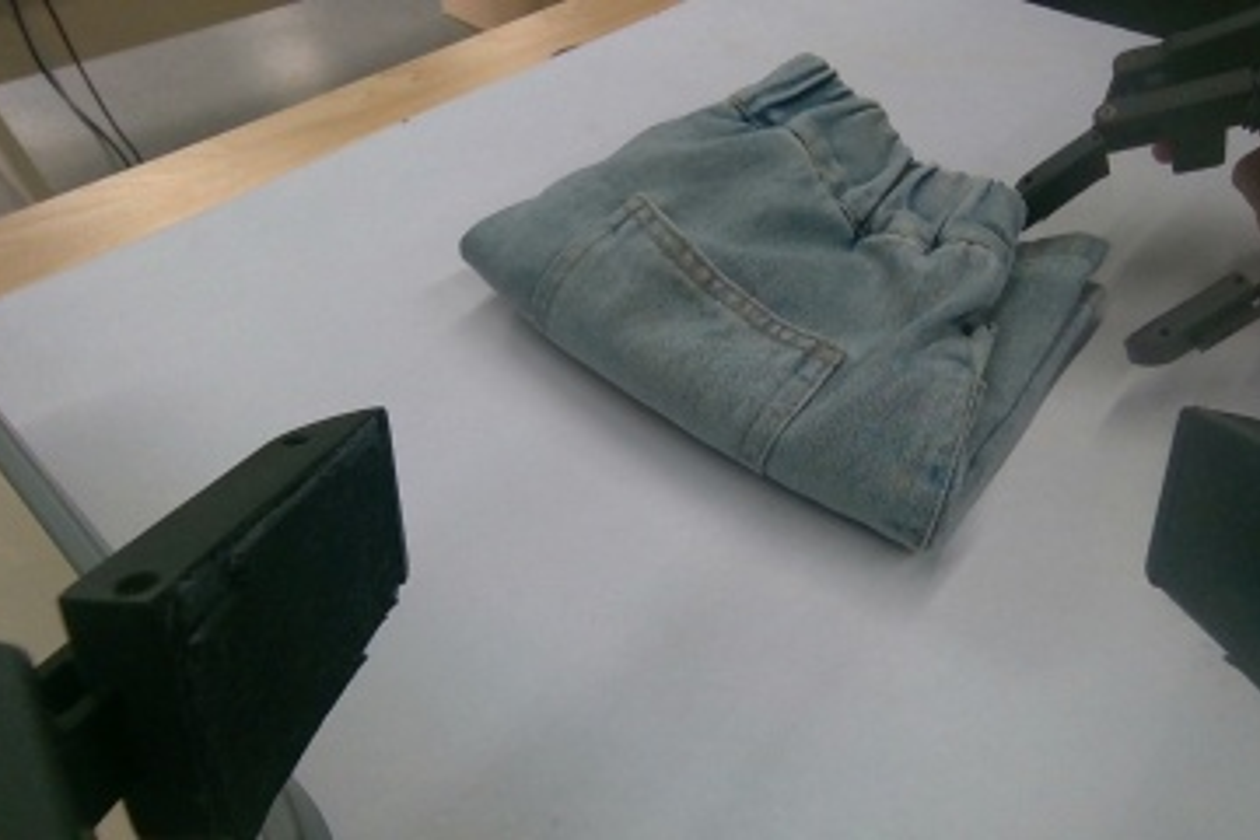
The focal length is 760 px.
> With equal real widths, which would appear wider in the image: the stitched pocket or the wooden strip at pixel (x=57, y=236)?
the stitched pocket
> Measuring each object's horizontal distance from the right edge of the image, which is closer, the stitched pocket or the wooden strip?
the stitched pocket
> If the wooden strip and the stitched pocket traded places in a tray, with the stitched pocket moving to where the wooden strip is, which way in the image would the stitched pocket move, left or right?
left
